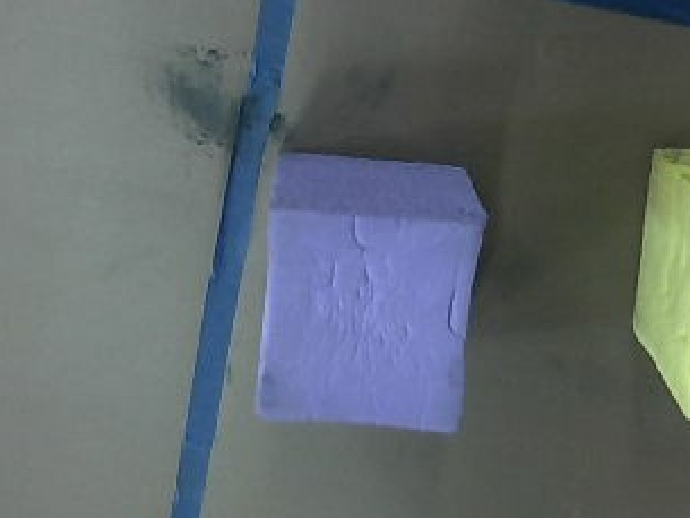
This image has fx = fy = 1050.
- Which is further into the scene, the spot at pixel column 335, row 390 or the spot at pixel column 82, row 236?
(A) the spot at pixel column 82, row 236
(B) the spot at pixel column 335, row 390
- (A) the spot at pixel column 82, row 236
- If I'm looking through this camera, how far away is the purple block at column 372, row 295?
(A) 0.126 metres
(B) 0.058 metres
(C) 0.277 metres
- (C) 0.277 metres
- Let me check the distance from the spot at pixel column 636, row 197 to the purple block at column 372, row 295.
(A) 0.067 metres
(B) 0.161 metres
(C) 0.103 metres
(D) 0.250 metres
- (C) 0.103 metres
- The spot at pixel column 21, row 12: less than 0.2 metres from camera?
(A) Yes
(B) No
- (B) No
